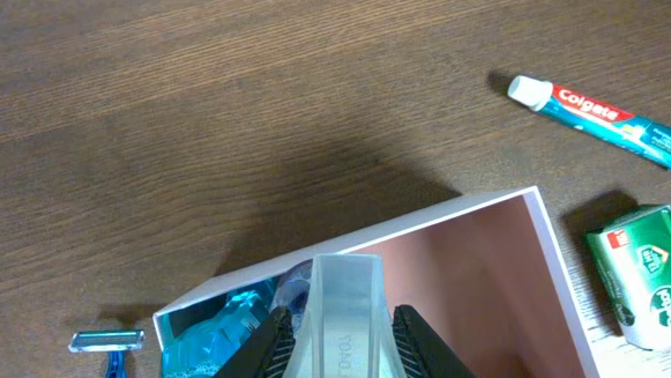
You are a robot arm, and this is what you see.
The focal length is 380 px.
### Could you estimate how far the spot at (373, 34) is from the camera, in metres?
Approximately 0.280 metres

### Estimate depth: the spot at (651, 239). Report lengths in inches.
Approximately 9.7 inches

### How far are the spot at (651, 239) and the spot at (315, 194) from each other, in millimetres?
Approximately 234 millimetres

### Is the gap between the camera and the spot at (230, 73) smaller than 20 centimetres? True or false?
False

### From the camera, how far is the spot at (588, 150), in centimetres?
Approximately 27.8 centimetres

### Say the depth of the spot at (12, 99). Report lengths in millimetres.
Approximately 268 millimetres

